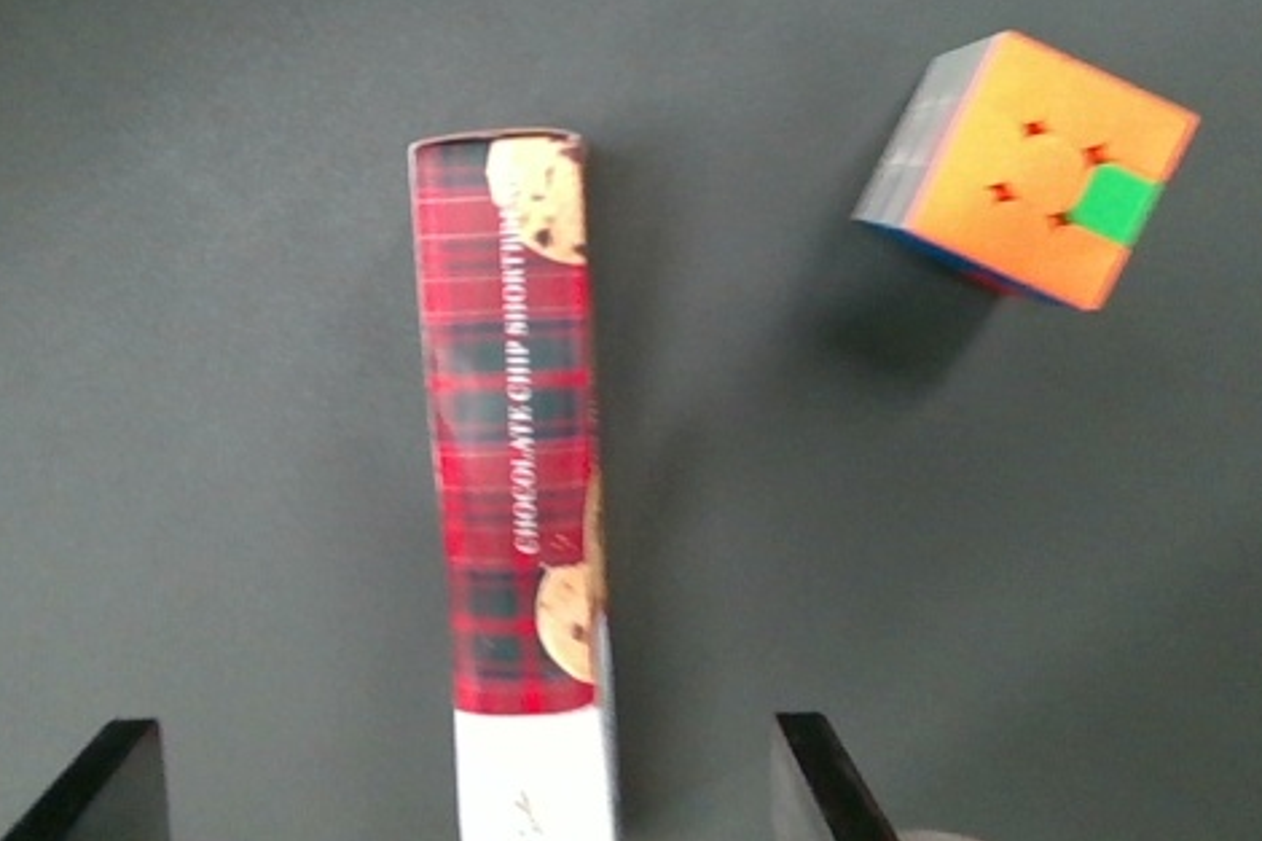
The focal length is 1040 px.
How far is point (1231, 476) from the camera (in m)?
0.339
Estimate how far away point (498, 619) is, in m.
0.259
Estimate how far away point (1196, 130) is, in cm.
32.2
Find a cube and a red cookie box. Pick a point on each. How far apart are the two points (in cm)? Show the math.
Cube: at (1024, 170), depth ≈ 27.0 cm
Red cookie box: at (524, 560), depth ≈ 25.6 cm
Gap in the image plane ≈ 16.3 cm
Depth gap = 27.0 - 25.6 = 1.4 cm
Distance = √(gap in the image plane² + depth gap²) = √(16.3² + 1.4²) = 16.4 cm
